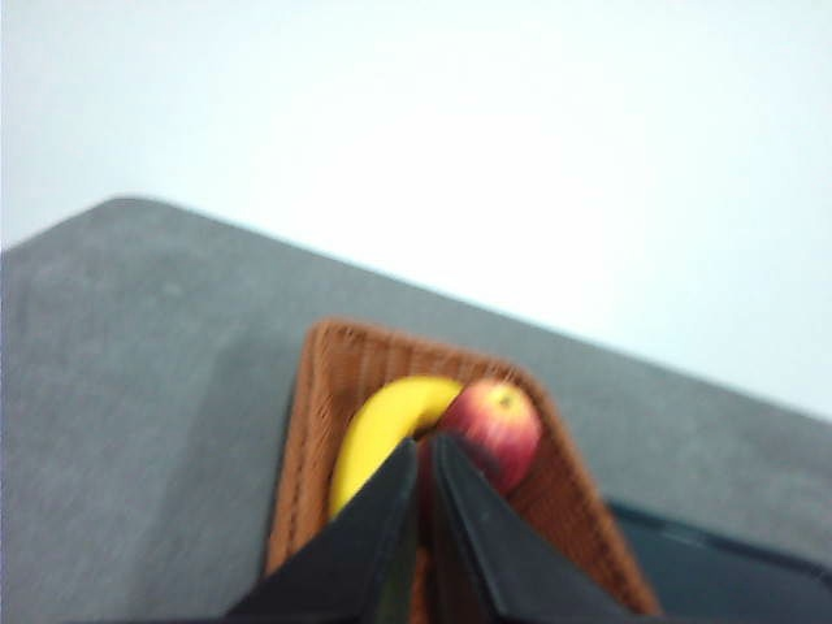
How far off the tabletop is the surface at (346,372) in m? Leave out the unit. 0.029
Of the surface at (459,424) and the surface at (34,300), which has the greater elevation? surface at (459,424)
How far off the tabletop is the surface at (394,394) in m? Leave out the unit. 0.048
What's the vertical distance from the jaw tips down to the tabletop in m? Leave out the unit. 0.197
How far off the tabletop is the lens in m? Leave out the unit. 0.267
